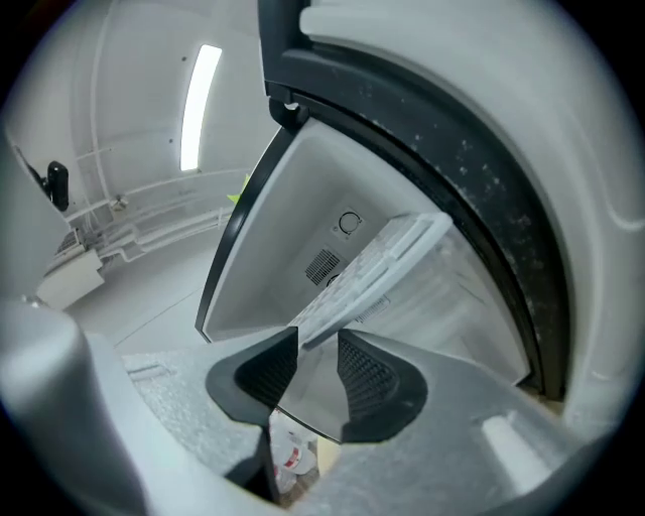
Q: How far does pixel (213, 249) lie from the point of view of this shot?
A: 2.059 meters.
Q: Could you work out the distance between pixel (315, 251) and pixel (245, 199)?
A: 0.209 meters.
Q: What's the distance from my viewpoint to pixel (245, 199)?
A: 0.142 meters.
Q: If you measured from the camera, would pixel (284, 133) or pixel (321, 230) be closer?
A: Pixel (284, 133).
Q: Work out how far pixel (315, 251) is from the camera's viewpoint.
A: 0.334 meters.
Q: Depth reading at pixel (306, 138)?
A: 0.122 meters.
